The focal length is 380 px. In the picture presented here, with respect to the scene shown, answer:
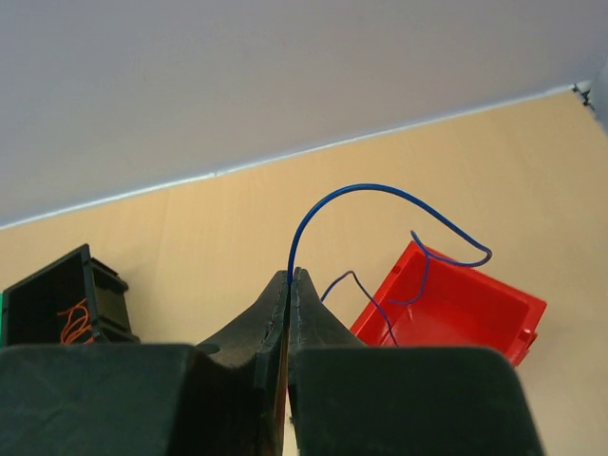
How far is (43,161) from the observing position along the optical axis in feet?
1.83

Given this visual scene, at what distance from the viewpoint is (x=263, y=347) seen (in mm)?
75

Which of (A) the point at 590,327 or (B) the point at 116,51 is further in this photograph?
(B) the point at 116,51

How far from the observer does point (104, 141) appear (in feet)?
1.76

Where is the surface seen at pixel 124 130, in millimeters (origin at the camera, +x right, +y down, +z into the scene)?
(-253, -140, 522)

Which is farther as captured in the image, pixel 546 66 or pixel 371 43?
pixel 546 66

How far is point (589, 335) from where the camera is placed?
1.112 feet

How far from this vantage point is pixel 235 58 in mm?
446

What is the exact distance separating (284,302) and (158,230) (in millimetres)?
504

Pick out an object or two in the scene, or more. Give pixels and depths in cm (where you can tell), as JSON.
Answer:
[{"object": "red bin", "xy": [474, 313], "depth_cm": 36.6}, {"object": "blue cable", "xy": [380, 188]}]

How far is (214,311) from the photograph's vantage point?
46.0 cm

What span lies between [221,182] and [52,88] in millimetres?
243

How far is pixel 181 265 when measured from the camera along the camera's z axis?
51.3 centimetres

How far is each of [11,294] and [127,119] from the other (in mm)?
266

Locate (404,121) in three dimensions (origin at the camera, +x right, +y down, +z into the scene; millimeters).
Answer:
(142, -158, 540)

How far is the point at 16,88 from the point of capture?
0.46 meters

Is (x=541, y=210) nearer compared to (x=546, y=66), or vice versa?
(x=541, y=210)

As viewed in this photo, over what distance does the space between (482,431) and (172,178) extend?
2.065 feet
